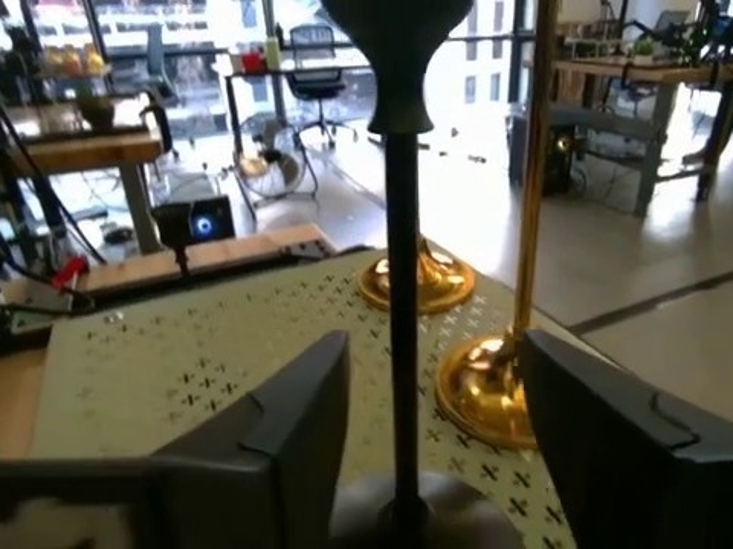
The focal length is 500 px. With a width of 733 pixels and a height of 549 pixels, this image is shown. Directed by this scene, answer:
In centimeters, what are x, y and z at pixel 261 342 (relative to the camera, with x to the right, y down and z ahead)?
(-5.1, 3.3, 24.7)

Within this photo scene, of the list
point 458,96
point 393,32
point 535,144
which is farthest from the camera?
point 458,96

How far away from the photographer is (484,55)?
4.774m

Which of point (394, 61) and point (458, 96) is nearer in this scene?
point (394, 61)

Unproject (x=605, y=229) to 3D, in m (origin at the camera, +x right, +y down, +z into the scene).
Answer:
(1.381, -0.261, 2.779)

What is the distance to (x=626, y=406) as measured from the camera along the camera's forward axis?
6.8 centimetres

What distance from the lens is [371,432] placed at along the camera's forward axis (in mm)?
190

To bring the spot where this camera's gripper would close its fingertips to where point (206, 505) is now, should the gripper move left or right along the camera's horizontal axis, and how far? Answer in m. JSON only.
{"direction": "left", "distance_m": 0.031}

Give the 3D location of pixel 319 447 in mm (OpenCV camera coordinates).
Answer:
(-7, 27, 78)

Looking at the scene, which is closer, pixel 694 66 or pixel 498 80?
pixel 694 66

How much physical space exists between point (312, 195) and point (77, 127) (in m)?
1.993

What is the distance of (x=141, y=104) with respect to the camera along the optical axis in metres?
1.866

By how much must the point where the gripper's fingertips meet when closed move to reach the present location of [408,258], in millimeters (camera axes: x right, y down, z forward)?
(-10, -21, -13)

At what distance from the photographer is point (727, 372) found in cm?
164.0

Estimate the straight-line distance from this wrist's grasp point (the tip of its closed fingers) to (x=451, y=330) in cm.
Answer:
13.9

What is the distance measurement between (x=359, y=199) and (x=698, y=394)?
2351 millimetres

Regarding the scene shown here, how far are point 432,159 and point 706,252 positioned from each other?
239.9cm

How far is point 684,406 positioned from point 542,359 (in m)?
0.026

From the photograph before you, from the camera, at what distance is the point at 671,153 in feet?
10.386

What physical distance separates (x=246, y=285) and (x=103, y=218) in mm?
2758

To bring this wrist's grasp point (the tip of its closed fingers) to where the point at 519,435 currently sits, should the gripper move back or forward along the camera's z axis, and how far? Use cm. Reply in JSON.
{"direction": "forward", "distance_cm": 6.7}

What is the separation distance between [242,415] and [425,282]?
0.688 feet

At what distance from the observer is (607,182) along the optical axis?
10.629ft

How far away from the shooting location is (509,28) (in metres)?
4.732

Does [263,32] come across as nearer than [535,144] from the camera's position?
No

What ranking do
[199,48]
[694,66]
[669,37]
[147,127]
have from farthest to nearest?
[199,48] → [669,37] → [694,66] → [147,127]

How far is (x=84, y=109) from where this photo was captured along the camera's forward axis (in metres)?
1.650
